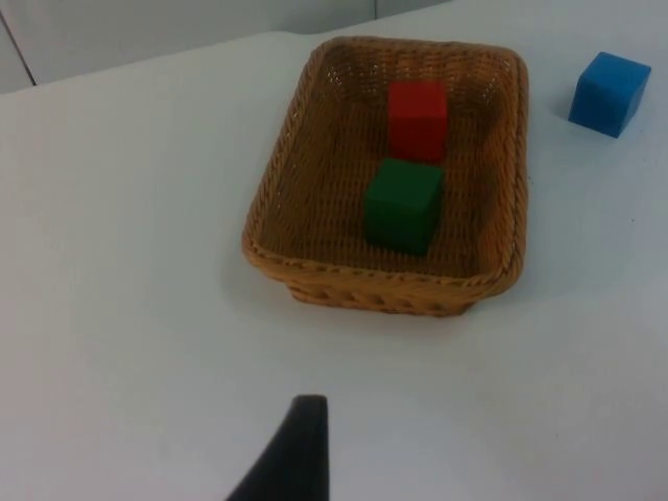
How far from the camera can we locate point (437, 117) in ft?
1.744

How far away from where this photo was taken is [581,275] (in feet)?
1.625

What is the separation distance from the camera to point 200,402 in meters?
0.439

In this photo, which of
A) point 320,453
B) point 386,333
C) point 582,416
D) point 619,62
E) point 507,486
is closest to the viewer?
point 320,453

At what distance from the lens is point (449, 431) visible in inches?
16.43

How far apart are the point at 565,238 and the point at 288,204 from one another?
22.4 cm

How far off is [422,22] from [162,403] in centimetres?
52.4

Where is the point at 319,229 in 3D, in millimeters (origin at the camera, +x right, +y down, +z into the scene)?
(-15, -27, 522)

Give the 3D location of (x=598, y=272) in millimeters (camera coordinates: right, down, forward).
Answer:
(200, 8, 496)

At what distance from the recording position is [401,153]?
56.4cm

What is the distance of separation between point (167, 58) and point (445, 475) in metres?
0.539

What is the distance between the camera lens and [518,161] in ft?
1.595

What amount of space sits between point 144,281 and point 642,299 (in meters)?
0.380

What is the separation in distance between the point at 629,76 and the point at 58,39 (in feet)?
1.820

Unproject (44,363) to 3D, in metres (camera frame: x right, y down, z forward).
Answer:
(-0.211, 0.073, 0.464)

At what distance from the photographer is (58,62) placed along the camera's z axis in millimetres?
678

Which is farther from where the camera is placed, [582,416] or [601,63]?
[601,63]

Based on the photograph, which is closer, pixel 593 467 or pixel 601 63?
pixel 593 467

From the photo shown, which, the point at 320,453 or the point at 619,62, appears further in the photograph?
the point at 619,62

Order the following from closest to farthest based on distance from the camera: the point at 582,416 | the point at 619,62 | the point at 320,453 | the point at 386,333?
the point at 320,453, the point at 582,416, the point at 386,333, the point at 619,62

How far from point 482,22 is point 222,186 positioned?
37.2 cm

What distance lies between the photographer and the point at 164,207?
22.15 inches

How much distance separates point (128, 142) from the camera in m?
0.621
